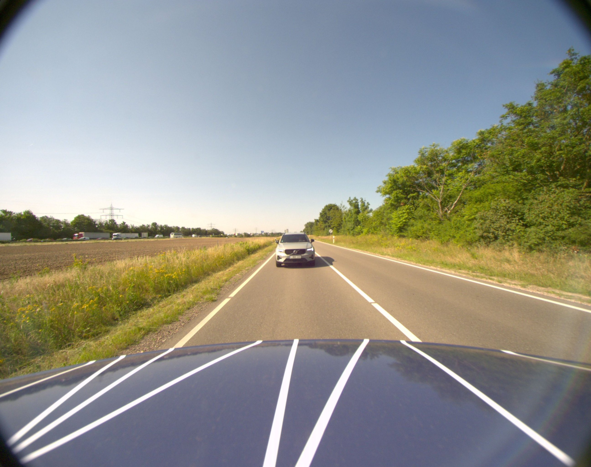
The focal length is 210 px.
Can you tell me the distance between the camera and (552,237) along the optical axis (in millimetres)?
7247

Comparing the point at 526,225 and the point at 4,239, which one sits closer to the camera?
the point at 526,225

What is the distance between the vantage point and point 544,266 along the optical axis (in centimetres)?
710

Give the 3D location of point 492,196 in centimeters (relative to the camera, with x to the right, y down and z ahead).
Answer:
(1159, -230, 1228)

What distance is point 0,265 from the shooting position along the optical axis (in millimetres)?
11356

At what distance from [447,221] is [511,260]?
4.69 metres

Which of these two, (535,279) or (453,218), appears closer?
(535,279)

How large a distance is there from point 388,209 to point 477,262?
13722mm

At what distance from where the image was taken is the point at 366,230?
27.6m

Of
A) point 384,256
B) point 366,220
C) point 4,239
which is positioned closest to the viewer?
point 384,256

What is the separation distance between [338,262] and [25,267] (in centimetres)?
1583

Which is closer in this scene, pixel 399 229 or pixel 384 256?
pixel 384 256

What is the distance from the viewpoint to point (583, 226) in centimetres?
691

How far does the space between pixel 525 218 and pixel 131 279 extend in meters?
14.8

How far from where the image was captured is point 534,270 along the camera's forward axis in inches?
274

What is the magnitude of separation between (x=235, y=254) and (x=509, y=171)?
15.1 meters

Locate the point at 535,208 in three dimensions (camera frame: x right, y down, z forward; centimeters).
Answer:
(934, -108, 810)

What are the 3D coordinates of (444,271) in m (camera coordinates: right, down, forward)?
(5.98, 1.45, 8.43)

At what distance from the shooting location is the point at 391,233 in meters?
20.7

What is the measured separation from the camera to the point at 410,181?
19697 mm

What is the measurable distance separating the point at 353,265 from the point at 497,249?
6.11m

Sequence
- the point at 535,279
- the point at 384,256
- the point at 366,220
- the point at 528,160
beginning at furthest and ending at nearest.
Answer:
1. the point at 366,220
2. the point at 384,256
3. the point at 528,160
4. the point at 535,279

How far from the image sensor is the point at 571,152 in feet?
21.5
